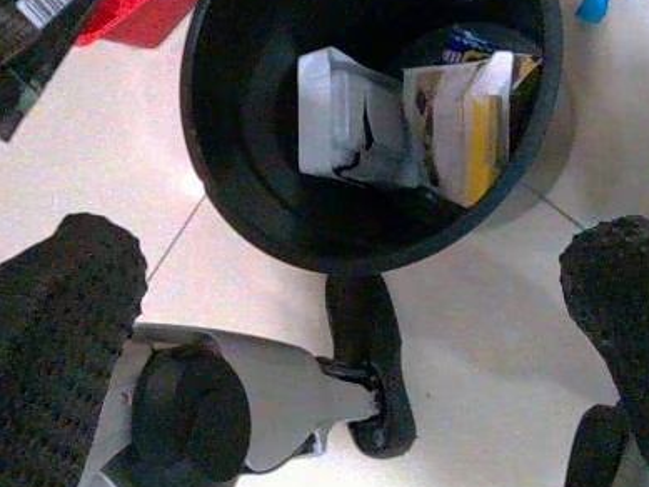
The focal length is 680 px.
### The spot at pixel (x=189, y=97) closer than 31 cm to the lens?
no

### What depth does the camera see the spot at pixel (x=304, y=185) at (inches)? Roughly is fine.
It's about 22 in away.

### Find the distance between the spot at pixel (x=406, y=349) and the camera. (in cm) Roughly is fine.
Its depth is about 65 cm.

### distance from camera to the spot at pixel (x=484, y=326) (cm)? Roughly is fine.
About 62 cm from the camera.

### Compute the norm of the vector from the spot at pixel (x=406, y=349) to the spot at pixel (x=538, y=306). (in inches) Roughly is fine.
The distance is about 5 in.

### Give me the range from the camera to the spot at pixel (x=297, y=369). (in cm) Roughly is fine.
About 49 cm.

